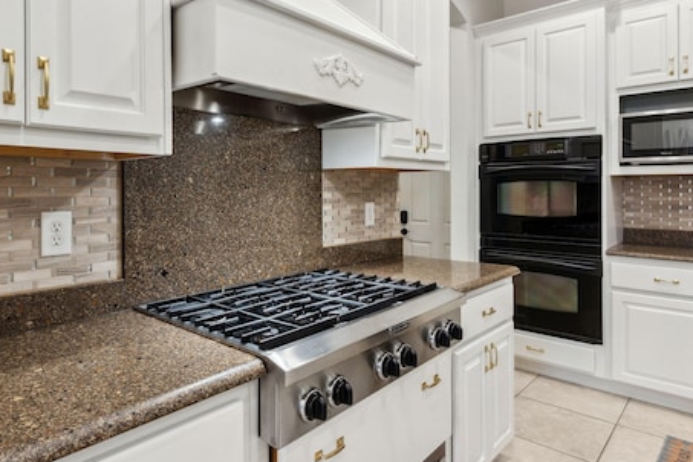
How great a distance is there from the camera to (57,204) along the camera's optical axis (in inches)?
47.3

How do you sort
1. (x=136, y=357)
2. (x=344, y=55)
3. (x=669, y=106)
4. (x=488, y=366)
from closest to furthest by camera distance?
(x=136, y=357) → (x=344, y=55) → (x=488, y=366) → (x=669, y=106)

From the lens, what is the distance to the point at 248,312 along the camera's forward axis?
4.38 ft

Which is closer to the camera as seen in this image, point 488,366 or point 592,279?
point 488,366

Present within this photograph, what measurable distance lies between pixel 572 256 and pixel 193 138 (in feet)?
8.19

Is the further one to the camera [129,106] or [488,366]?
[488,366]

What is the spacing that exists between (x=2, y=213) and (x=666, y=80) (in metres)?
3.32

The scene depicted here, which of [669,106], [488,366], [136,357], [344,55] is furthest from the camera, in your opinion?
[669,106]

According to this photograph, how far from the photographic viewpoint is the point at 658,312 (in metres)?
2.90

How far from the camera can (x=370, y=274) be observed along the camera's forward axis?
6.56 feet

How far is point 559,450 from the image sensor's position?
247cm

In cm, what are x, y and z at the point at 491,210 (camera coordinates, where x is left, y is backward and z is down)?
(-98, -333, -15)

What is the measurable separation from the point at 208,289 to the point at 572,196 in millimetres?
2384

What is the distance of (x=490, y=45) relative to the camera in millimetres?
3302

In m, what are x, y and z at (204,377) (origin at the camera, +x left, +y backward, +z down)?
(0.28, -0.91, 0.29)

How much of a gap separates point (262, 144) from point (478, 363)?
1.21 m

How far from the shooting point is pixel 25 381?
86cm

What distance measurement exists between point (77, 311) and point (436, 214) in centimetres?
346

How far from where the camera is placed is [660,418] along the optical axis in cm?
286

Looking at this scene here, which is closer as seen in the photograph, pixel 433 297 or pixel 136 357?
pixel 136 357

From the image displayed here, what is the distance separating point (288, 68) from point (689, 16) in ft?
8.78

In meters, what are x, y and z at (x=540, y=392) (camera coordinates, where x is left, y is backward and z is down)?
(-1.19, -3.13, 0.99)

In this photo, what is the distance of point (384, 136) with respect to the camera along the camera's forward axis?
6.38 feet
